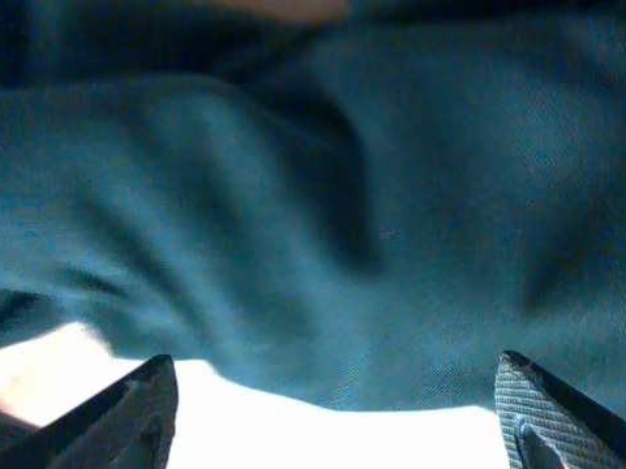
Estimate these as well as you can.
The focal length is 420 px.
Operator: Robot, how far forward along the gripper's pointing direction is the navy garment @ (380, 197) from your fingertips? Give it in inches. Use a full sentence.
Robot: Along the tool axis, the navy garment @ (380, 197) sits beyond the tool tip by 1.7 inches.
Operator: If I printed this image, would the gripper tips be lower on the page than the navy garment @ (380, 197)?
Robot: Yes.
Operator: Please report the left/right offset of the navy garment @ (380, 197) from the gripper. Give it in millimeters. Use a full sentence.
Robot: The TCP must translate sideways to align with the navy garment @ (380, 197), by 13 millimeters to the right.
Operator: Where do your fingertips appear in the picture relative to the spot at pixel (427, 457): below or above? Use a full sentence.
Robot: The fingertips appear above the spot at pixel (427, 457) in the picture.
